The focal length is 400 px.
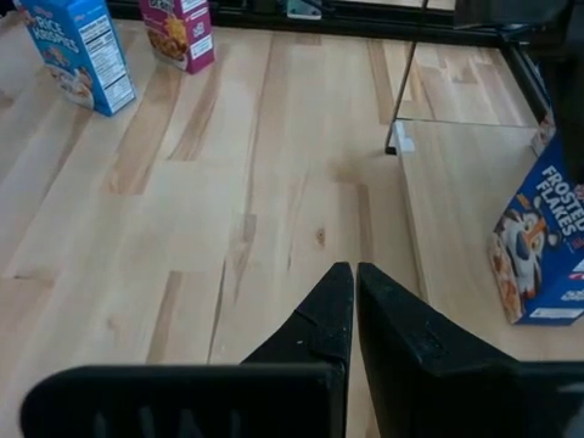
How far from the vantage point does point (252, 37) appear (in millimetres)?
576

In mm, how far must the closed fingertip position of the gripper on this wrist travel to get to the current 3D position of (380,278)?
16

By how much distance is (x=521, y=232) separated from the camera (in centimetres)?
25.4

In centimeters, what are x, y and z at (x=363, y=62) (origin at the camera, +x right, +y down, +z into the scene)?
(10.0, -21.8, 54.4)

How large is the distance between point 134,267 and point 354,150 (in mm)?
250

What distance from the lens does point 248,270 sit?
340 mm

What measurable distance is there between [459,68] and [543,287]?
417 mm

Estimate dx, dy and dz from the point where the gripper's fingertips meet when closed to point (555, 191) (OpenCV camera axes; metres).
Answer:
(0.137, -0.034, 0.114)

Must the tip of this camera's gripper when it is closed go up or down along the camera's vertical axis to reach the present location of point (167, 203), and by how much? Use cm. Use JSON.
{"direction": "up", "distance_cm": 3.2}

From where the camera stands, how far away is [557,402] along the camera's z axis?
0.114 ft

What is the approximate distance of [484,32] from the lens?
573 mm

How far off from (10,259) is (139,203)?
0.357 feet

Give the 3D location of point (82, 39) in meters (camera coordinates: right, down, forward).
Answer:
(-0.197, -0.169, 0.385)

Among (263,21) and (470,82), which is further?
(263,21)

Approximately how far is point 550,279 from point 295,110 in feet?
1.105

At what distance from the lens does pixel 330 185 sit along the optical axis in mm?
402

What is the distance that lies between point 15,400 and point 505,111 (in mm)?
567

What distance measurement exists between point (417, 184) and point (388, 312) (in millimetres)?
291

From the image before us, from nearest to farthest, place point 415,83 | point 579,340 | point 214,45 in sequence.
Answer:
point 579,340 → point 415,83 → point 214,45

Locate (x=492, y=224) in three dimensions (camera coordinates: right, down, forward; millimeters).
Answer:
(168, 5, 319)

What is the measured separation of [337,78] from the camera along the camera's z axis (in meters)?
0.519

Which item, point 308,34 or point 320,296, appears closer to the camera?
point 320,296

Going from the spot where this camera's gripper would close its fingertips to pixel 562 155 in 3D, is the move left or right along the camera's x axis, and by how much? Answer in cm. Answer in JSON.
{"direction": "right", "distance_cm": 12.8}

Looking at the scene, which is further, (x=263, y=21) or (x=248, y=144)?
(x=263, y=21)

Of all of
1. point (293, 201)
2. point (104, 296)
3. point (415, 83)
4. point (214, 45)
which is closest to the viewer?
point (104, 296)

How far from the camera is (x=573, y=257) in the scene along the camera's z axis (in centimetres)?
20.3

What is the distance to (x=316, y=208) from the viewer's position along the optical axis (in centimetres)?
38.3
